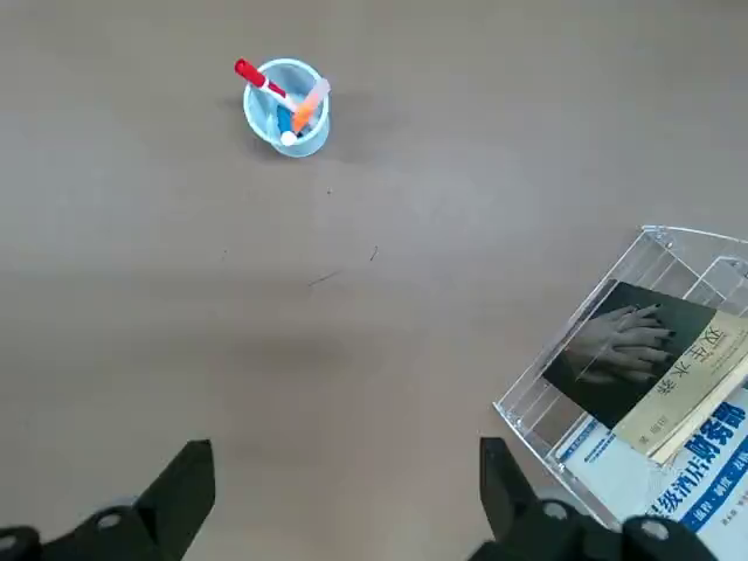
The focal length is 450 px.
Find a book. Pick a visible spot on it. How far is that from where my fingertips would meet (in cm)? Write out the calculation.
Where the fingertips would meet: at (350, 441), depth ≈ 15.6 cm
Book: at (652, 361), depth ≈ 47.7 cm
Ahead = object depth − fingertip depth = 47.7 − 15.6 = 32.1 cm
Right of the fingertips ≈ 30.3 cm
Down from the fingertips ≈ 3.0 cm
Distance = √(ahead² + right² + down²) = √(32.1² + 30.3² + 3.0²) = 44.2 cm
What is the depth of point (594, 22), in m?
0.568
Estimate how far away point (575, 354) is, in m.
0.575
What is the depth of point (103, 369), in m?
0.604
